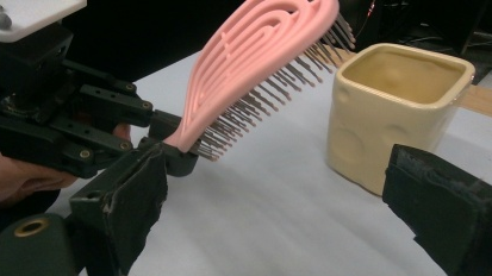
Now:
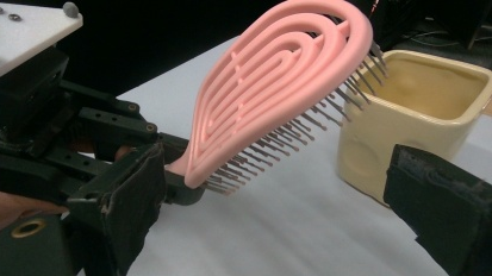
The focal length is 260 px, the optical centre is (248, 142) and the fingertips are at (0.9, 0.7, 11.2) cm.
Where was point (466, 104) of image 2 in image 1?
[444, 91]
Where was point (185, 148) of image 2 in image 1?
[178, 123]
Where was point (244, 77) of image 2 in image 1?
[232, 52]
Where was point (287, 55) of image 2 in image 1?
[269, 29]
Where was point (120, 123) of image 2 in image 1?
[118, 99]
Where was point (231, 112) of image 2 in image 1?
[220, 81]
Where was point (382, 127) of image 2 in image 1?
[367, 113]
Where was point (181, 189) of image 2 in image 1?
[175, 160]
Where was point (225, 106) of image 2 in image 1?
[215, 78]
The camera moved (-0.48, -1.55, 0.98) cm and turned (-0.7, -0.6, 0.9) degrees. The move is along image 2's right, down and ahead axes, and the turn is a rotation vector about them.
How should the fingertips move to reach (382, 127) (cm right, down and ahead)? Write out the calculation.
Match in image 1: (367, 113)
Lens distortion: small
Without the rotation = (367, 113) rotated by (0.7, 0.6, -0.9) degrees = (370, 108)
Disparity in y = 108 − 127 = -19 px
Pixels from centre = 108 − 142 = -34 px
Depth = (focal length × move down − pixels from centre × move ahead) ÷ disparity = (260 × (-1.55) − (-34) × 0.98) ÷ (-19) = (-403 − (-33.32)) ÷ (-19) = -369.68 ÷ (-19) = 19.5 cm
Right of the camera ≈ 10.2 cm
Down from the camera ≈ -1.1 cm
From the fingertips = (right, down, depth) − fingertips = (10.2, -1.1, 19.5) − (0.9, 0.7, 11.2) = (9.3, -1.8, 8.3) cm
Would the fingertips close on that exact spot? no
